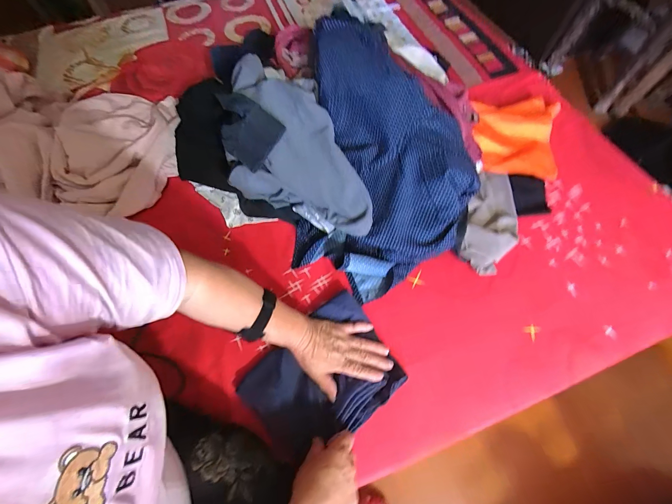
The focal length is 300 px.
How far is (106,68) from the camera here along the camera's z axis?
86.2cm

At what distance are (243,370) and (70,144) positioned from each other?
581 mm

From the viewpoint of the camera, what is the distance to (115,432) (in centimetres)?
21.4

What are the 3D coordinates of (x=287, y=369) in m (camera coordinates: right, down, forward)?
(-0.082, 0.199, 0.500)

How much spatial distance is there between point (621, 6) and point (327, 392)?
2223mm

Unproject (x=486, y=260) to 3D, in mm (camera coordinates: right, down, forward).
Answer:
(291, 17, 574)

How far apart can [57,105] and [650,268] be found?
54.05 inches

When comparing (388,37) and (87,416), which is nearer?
(87,416)

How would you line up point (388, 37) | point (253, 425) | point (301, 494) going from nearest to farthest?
point (301, 494), point (253, 425), point (388, 37)

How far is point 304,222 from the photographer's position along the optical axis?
2.011 feet

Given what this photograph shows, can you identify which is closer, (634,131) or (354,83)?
(354,83)

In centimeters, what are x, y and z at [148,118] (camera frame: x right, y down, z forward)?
(-46.7, -33.2, 73.8)

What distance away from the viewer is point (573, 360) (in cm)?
51.2

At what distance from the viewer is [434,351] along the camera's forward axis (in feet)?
1.73

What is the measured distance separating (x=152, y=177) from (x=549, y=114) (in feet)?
3.21

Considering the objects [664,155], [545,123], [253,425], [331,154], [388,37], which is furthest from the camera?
[664,155]

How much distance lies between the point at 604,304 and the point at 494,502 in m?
0.63

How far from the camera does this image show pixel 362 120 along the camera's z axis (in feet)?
1.90

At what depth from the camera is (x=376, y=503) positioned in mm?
774

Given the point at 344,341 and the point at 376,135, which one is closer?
the point at 344,341

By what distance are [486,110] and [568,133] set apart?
0.22 metres

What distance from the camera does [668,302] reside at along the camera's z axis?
1.831 ft

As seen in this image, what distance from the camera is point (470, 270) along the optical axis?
57.8 centimetres
